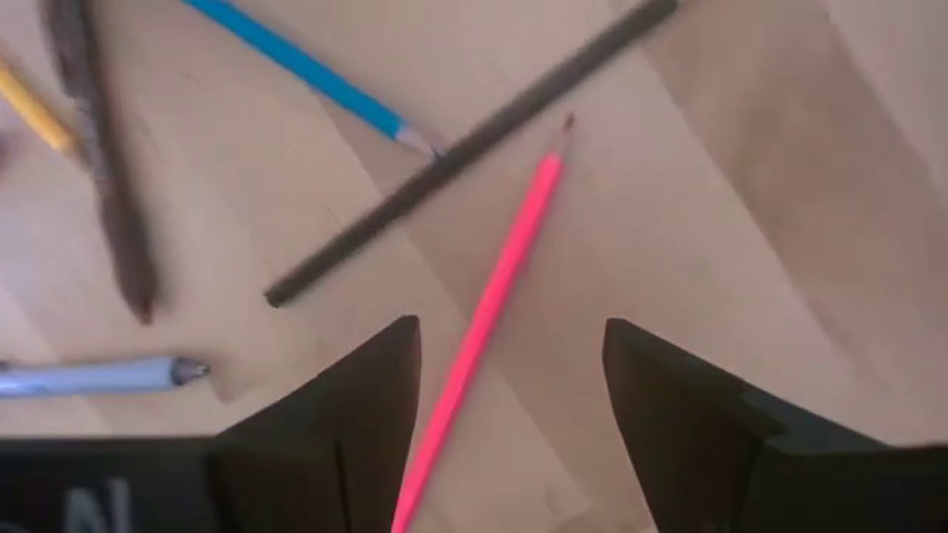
<question>If the two vertical halves of the frame changed places, would the blue pencil @ (304, 67) be found to the left of the centre line?
a: no b: yes</question>
<answer>a: no</answer>
<question>If your eyes travel up the frame, which of the blue pencil @ (304, 67) or the black pencil @ (474, 148) is the final one they meet?
a: the blue pencil b: the black pencil</question>
<answer>a: the blue pencil</answer>
<question>If the arm picks up objects in order from the left of the image to the right, which does it grab first, the pink pencil @ (496, 296) or the blue pencil @ (304, 67)?
a: the pink pencil b: the blue pencil</question>
<answer>b: the blue pencil</answer>
<question>Measuring in pixels up from the bottom edge of the photo, is the blue pencil @ (304, 67) at a lesser height than the black pencil @ (474, 148)?
a: no b: yes</question>
<answer>a: no</answer>
